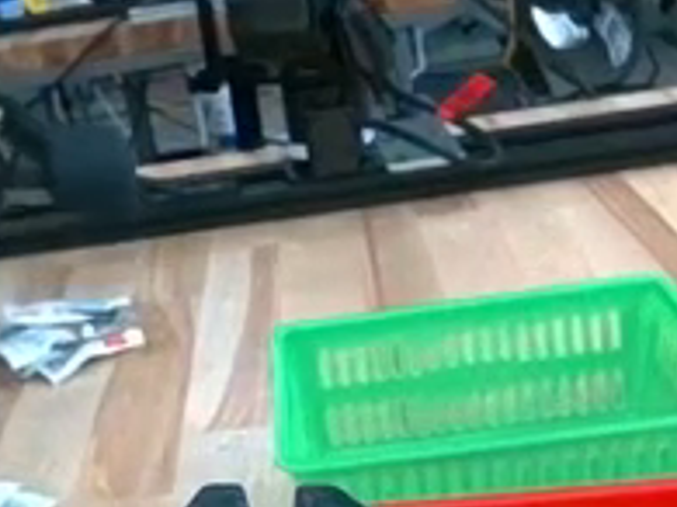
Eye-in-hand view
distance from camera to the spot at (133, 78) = 1681 mm
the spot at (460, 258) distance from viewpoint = 650 mm
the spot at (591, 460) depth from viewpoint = 351 mm
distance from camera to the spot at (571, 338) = 455 mm
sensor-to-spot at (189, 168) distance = 840 mm
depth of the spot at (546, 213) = 709 mm
